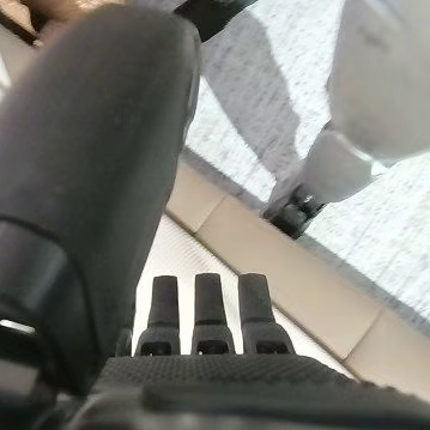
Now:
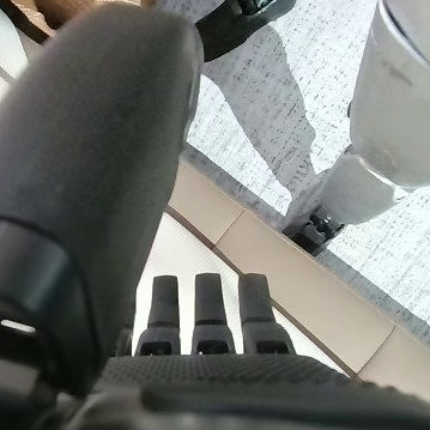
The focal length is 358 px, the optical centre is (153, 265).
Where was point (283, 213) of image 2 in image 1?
[266, 201]
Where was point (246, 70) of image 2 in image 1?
[225, 58]
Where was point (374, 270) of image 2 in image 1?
[360, 257]
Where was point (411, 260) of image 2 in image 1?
[397, 246]
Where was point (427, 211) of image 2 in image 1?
[410, 197]
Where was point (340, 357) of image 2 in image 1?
[331, 348]
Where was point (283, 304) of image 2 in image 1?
[273, 296]
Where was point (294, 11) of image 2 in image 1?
out of view
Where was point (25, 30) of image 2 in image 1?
out of view
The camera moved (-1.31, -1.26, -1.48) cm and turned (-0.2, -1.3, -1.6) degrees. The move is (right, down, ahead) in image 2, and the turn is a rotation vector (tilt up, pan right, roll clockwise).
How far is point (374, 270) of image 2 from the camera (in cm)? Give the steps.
Match in image 1: (360, 257)
Lens distortion: small
Without the rotation = (360, 257) rotated by (0.2, 1.3, 1.6) degrees = (371, 262)
Disparity in y = 262 - 270 = -8 px, too small to triangulate
Depth ≈ 59.3 cm
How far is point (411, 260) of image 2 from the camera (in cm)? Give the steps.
Match in image 1: (397, 246)
Lens distortion: small
Without the rotation = (397, 246) rotated by (0.2, 1.3, 1.6) degrees = (410, 251)
Disparity in y = 251 - 260 = -9 px, too small to triangulate
Depth ≈ 57.7 cm
